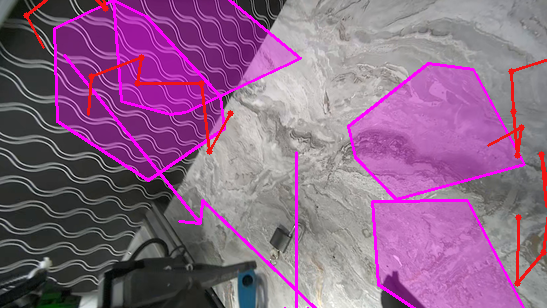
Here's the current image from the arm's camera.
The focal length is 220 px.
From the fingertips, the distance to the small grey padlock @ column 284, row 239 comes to 0.301m.
